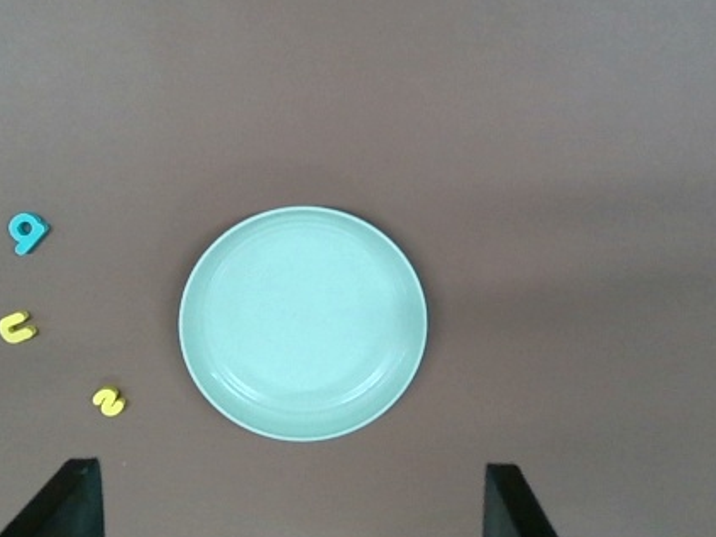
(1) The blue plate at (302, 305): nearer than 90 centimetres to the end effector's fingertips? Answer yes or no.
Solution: yes
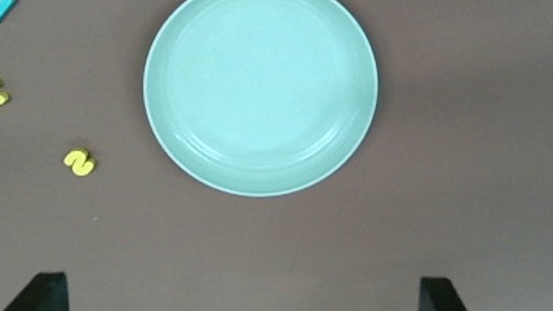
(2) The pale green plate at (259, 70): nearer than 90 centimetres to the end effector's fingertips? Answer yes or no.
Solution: yes
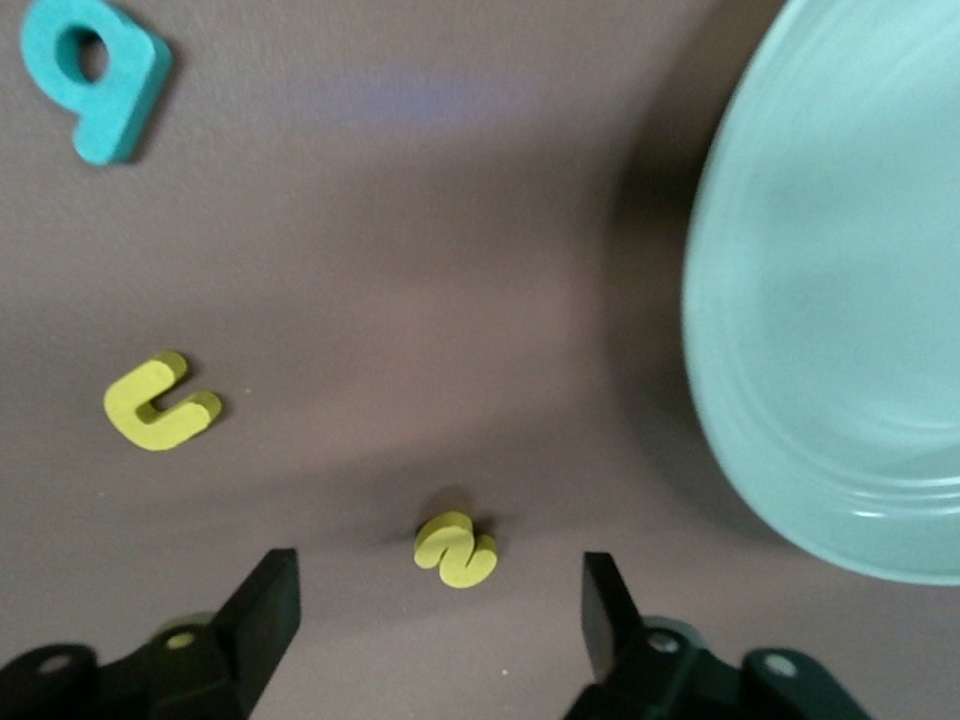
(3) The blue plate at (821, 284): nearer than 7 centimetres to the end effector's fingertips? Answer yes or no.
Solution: no
